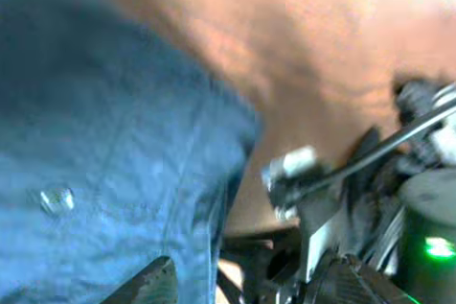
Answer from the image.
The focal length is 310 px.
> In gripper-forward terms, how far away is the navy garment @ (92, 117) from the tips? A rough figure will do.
14 cm in the pointing direction.
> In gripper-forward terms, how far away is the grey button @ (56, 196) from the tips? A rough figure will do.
11 cm in the pointing direction.
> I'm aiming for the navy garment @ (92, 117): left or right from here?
It's left for the navy garment @ (92, 117).
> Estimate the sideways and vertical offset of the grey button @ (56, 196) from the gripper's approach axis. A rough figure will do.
The gripper should go 13 cm left and 4 cm down.
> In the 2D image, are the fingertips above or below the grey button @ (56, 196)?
In the 2D image, the fingertips are below the grey button @ (56, 196).
